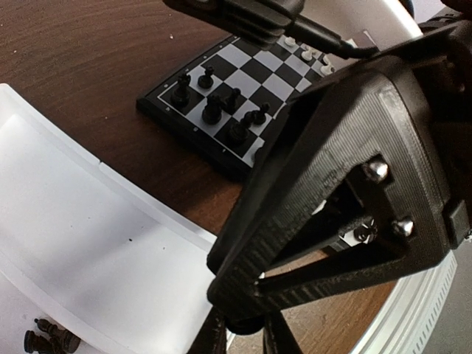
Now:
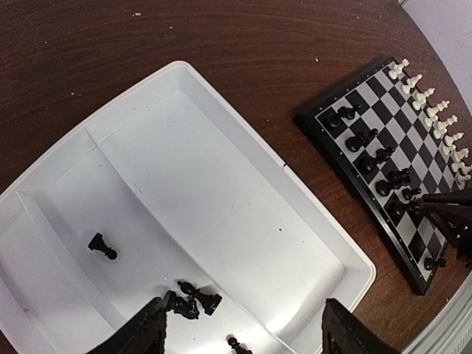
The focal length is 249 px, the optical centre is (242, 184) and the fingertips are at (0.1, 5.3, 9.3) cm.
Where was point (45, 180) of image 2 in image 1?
out of view
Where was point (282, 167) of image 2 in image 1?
[97, 164]
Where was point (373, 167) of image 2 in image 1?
[243, 134]
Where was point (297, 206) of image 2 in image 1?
[141, 207]
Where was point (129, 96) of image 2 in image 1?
out of view
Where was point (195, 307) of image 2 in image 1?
[56, 345]
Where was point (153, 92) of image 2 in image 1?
out of view
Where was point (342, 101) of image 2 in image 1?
[197, 70]
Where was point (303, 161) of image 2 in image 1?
[152, 151]
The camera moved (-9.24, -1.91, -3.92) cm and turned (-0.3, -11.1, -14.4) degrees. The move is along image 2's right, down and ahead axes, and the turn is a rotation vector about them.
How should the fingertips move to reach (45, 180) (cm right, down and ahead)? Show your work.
In image 1: out of view, so can't triangulate
Estimated depth ≈ 16.6 cm
Right of the camera ≈ -16.9 cm
Down from the camera ≈ -0.4 cm
Offset = (right, down, depth) - fingertips = (-16.9, -0.4, 16.6) - (0.1, 5.3, 9.3) = (-17.0, -5.7, 7.3) cm
Between the fingers? no
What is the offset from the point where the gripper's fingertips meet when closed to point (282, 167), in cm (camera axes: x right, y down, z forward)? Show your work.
In image 1: (97, 164)
Lens distortion: too large to triangulate
Estimated depth ≈ 20.0 cm
Right of the camera = (x - centre x) * depth / focal length = (282 - 242) * 20.0 / 249 = 3.2 cm
Down from the camera = (y - centre y) * depth / focal length = (167 - 184) * 20.0 / 249 = -1.4 cm
Offset = (right, down, depth) - fingertips = (3.2, -1.4, 20.0) - (0.1, 5.3, 9.3) = (3.1, -6.7, 10.7) cm
Between the fingers? no
